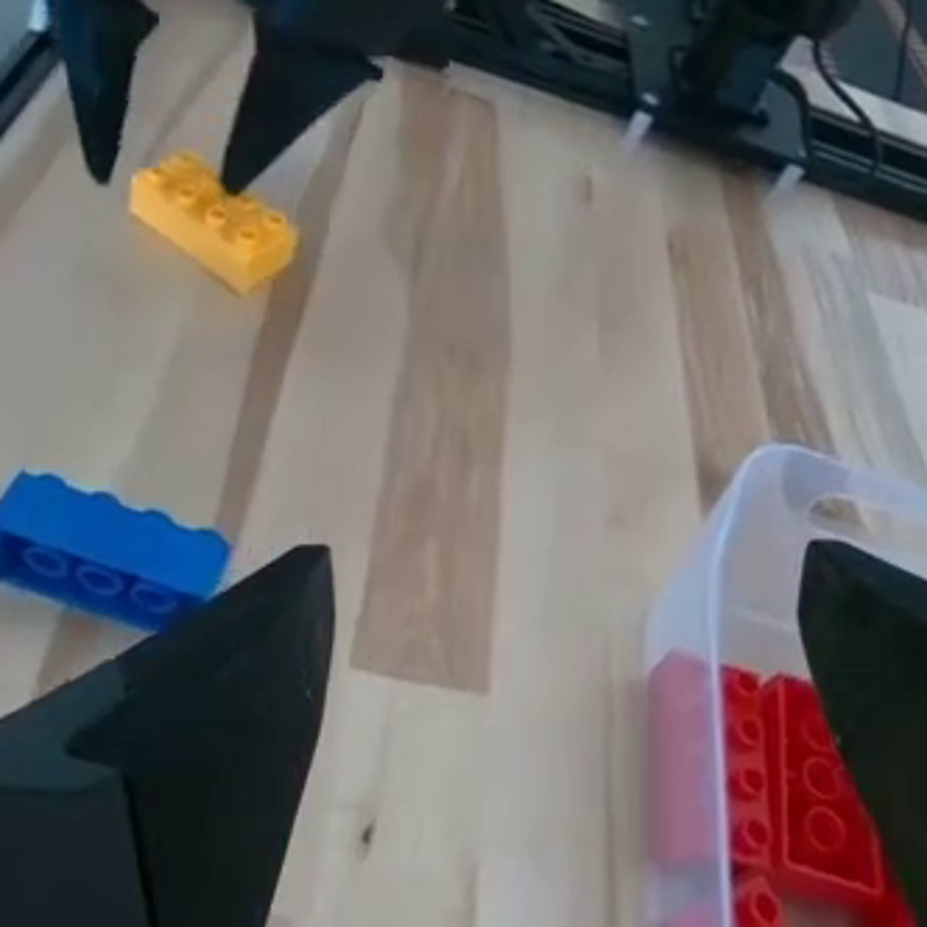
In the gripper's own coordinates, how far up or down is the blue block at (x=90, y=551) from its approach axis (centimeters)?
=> In the gripper frame, the vertical correction needed to align with the blue block at (x=90, y=551) is 6.5 cm down.
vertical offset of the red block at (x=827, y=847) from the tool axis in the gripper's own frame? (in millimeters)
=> For the arm to point straight at the red block at (x=827, y=847), its up/down shift in the gripper frame is 156 mm down.
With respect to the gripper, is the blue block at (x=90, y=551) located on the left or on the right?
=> To line up with the blue block at (x=90, y=551), the gripper must shift left.
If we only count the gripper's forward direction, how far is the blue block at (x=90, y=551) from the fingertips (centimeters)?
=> The approach depth from the fingertips to the blue block at (x=90, y=551) is about 12.5 cm.
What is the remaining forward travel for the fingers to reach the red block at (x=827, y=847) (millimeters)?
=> The approach-axis offset between the TCP and the red block at (x=827, y=847) is 110 mm.
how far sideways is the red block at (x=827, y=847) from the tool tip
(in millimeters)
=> The arm's lateral step to align the jaws with the red block at (x=827, y=847) is 92 mm to the right.
